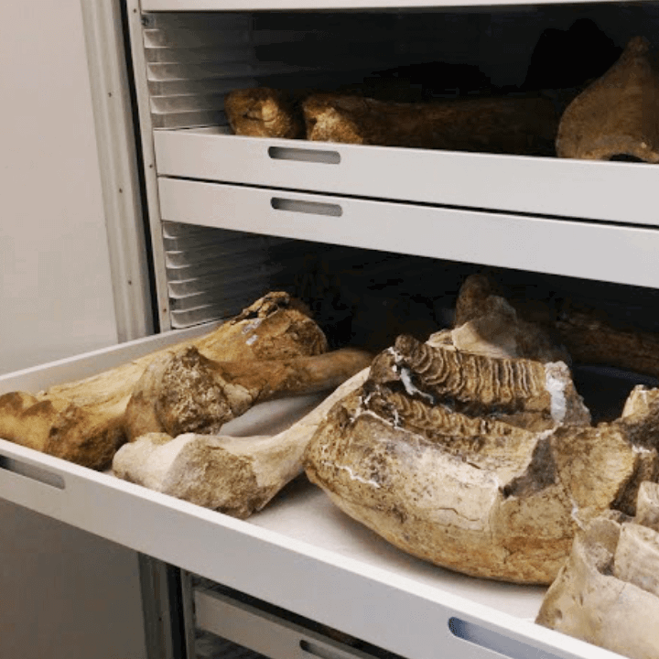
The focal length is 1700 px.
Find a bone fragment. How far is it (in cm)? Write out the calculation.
Pixel: (225, 462)
Edges: (118, 476), (361, 382)
Apparent size = sqrt((361 - 118)^2 + (476 - 382)^2) = 261 px
Real size ≈ 31.1 cm
Distance = focal length * real size / apparent size = 1700 * 31.1 / 261 = 202.6 cm
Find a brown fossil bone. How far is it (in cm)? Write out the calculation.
Pixel: (436, 123)
Edges: (305, 119), (556, 126)
Apparent size = sqrt((556 - 305)^2 + (126 - 119)^2) = 251 px
Real size ≈ 33.1 cm
Distance = focal length * real size / apparent size = 1700 * 33.1 / 251 = 224.2 cm
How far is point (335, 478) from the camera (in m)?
1.940
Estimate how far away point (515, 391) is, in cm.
206.0
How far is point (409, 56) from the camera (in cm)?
263.8
